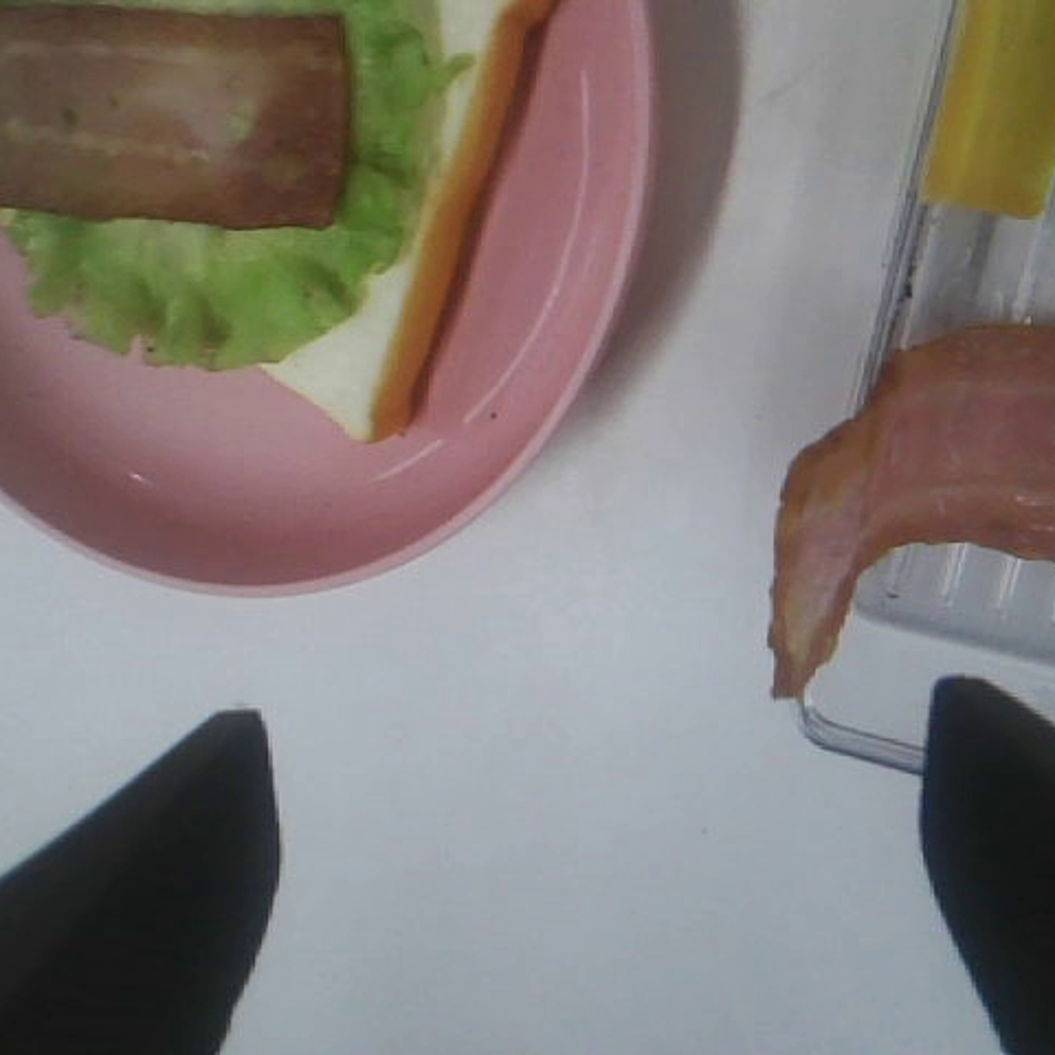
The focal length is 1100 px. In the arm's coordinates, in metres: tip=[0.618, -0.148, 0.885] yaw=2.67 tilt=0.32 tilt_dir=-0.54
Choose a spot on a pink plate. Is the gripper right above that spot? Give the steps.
Pink plate: pixel (198, 478)
Going straight down, the gripper lands at: (760, 430)
Gap right in the image ≈ -0.138 m
Gap up in the image ≈ -0.022 m
Image right, in the arm's axes = (cos(yaw), sin(yaw)) = (cos(2.67), sin(2.67)) = (-0.891, 0.454)
Image up, in the arm's axes = (-sin(yaw), cos(yaw)) = (-0.454, -0.891)
Move = gap right × image right + gap up × image up = -0.138 × (-0.891, 0.454) + (-0.022) × (-0.454, -0.891) = (0.133, -0.043) m
Goal = tip + move = (0.618, -0.148) + (0.133, -0.043) = (0.751, -0.191) m
Length of the move = √(0.133² + (-0.043)²) = 0.140 m
Lined up (within 0.02 m)? 0.140 ≥ 0.02, so no
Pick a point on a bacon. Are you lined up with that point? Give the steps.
Bacon: pixel (82, 110)
Going straight down, the gripper lands at: (760, 430)
Gap right in the image ≈ -0.146 m
Gap up in the image ≈ 0.065 m
Image right, in the arm's axes = (cos(yaw), sin(yaw)) = (cos(2.67), sin(2.67)) = (-0.891, 0.454)
Image up, in the arm's axes = (-sin(yaw), cos(yaw)) = (-0.454, -0.891)
Move = gap right × image right + gap up × image up = -0.146 × (-0.891, 0.454) + 0.065 × (-0.454, -0.891) = (0.101, -0.124) m
Goal = tip + move = (0.618, -0.148) + (0.101, -0.124) = (0.719, -0.272) m
Length of the move = √(0.101² + (-0.124)²) = 0.160 m
Lined up (within 0.02 m)? 0.160 ≥ 0.02, so no
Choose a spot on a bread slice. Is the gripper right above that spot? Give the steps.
Bread slice: pixel (354, 372)
Going straight down, the gripper lands at: (760, 430)
Gap right in the image ≈ -0.087 m
Gap up in the image ≈ 0.012 m
Image right, in the arm's axes = (cos(yaw), sin(yaw)) = (cos(2.67), sin(2.67)) = (-0.891, 0.454)
Image up, in the arm's axes = (-sin(yaw), cos(yaw)) = (-0.454, -0.891)
Move = gap right × image right + gap up × image up = -0.087 × (-0.891, 0.454) + 0.012 × (-0.454, -0.891) = (0.072, -0.050) m
Goal = tip + move = (0.618, -0.148) + (0.072, -0.050) = (0.690, -0.198) m
Length of the move = √(0.072² + (-0.050)²) = 0.088 m
Lined up (within 0.02 m)? 0.088 ≥ 0.02, so no
